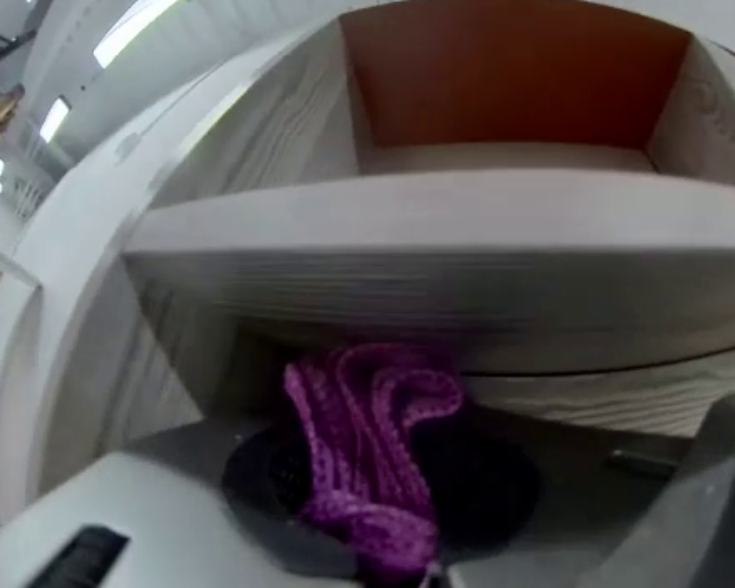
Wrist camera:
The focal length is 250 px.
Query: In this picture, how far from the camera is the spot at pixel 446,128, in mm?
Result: about 195mm
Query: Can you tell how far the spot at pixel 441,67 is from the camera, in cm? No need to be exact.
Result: about 15cm
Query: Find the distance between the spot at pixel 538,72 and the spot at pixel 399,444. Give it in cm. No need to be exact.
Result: about 26cm
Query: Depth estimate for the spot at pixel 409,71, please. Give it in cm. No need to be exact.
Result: about 15cm
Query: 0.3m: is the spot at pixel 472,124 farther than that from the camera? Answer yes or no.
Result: no
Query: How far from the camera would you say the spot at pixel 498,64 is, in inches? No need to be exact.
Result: about 5in
